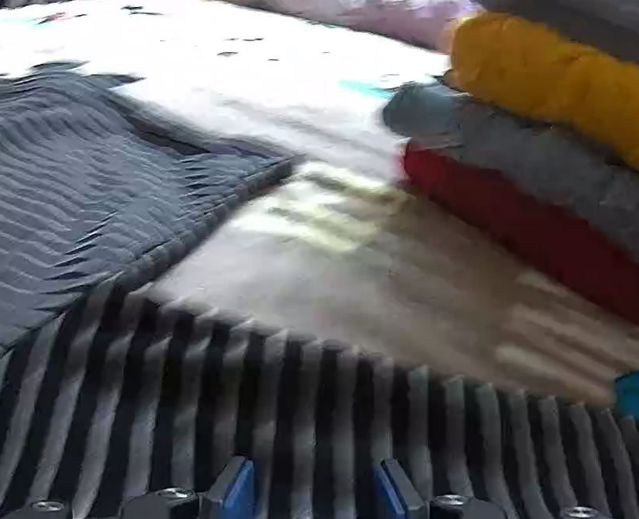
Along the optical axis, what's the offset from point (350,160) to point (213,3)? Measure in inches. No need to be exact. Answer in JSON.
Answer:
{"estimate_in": 36}
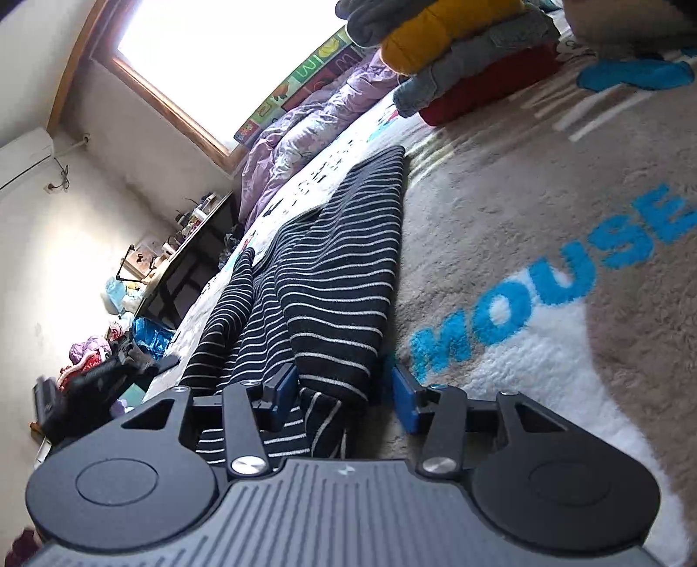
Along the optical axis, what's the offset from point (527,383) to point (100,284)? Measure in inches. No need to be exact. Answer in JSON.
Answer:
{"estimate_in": 63}
